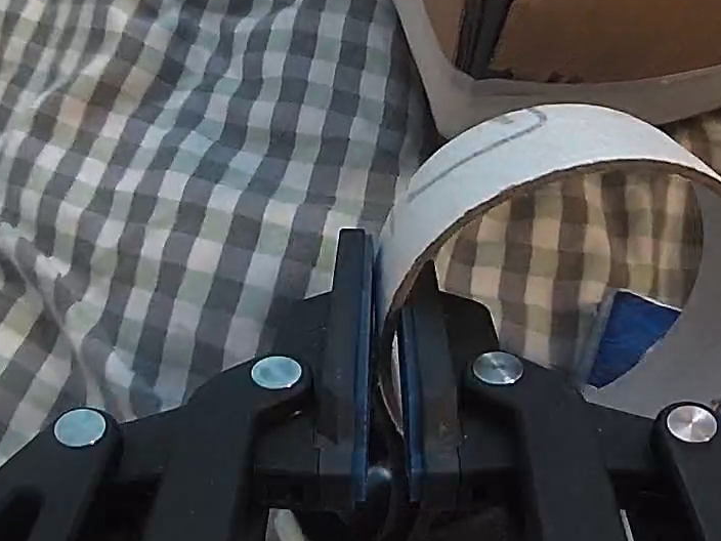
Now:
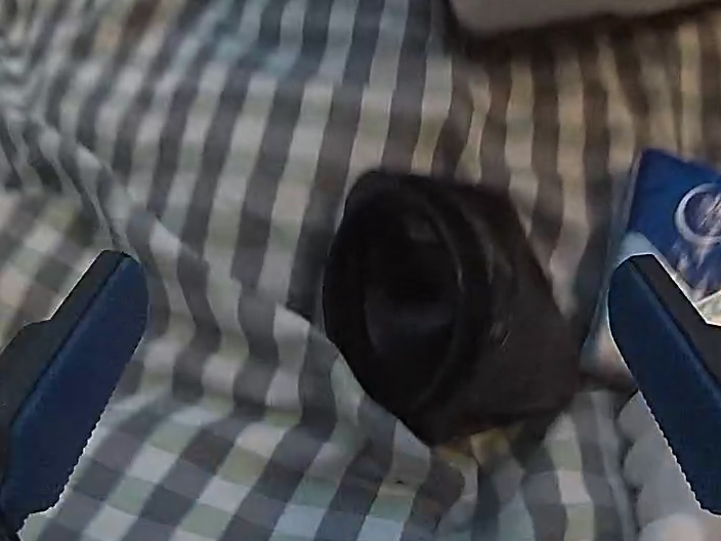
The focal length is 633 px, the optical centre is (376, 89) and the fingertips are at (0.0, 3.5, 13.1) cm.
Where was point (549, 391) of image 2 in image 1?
out of view
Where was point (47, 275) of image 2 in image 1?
[10, 379]
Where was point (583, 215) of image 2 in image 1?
[545, 352]
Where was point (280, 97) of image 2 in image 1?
[240, 215]
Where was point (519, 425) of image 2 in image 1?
out of view
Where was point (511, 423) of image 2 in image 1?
out of view
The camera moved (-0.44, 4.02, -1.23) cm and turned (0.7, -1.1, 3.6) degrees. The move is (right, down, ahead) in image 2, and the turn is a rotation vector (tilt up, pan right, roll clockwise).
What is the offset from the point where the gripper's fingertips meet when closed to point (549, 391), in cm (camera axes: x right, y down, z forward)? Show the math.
In image 1: out of view, so can't triangulate
Depth ≈ 14.1 cm
Right of the camera ≈ 4.3 cm
Down from the camera ≈ 7.6 cm
Offset = (right, down, depth) − fingertips = (4.3, 7.6, 14.1) − (0.0, 3.5, 13.1) = (4.3, 4.1, 1.0) cm
Between the fingers? no
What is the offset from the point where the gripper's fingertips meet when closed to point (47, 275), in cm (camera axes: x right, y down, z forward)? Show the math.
In image 1: (10, 379)
Lens distortion: too large to triangulate
Depth ≈ 16.7 cm
Right of the camera ≈ -9.9 cm
Down from the camera ≈ 5.6 cm
Offset = (right, down, depth) − fingertips = (-9.9, 5.6, 16.7) − (0.0, 3.5, 13.1) = (-9.9, 2.1, 3.6) cm
Between the fingers? no
